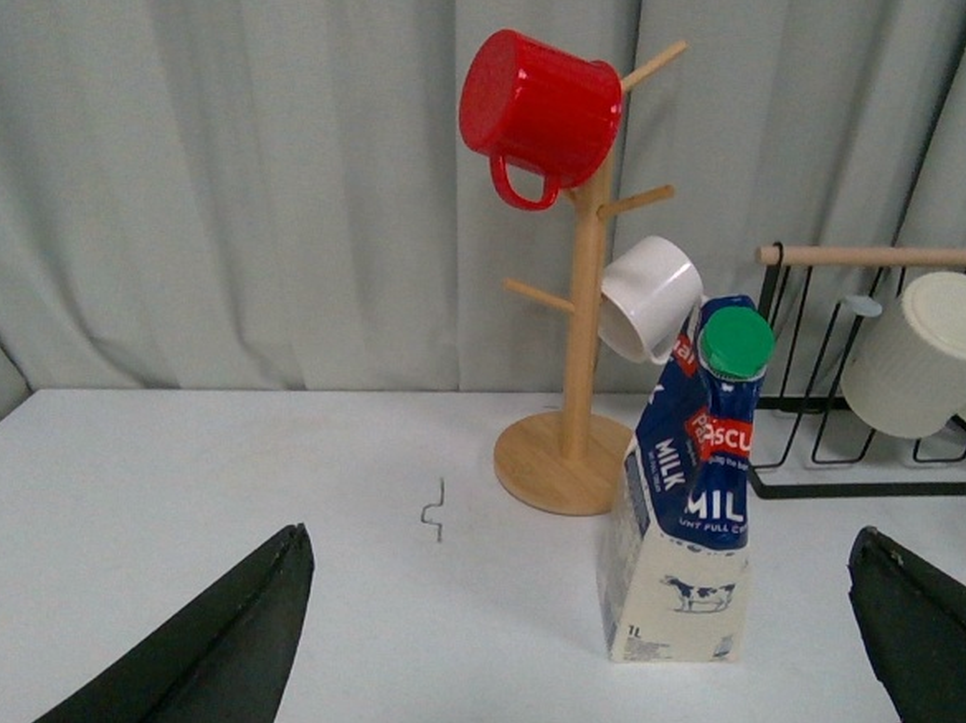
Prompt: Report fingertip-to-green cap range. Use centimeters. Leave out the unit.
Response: 20.7

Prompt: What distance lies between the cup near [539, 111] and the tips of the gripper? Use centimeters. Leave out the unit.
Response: 29.8

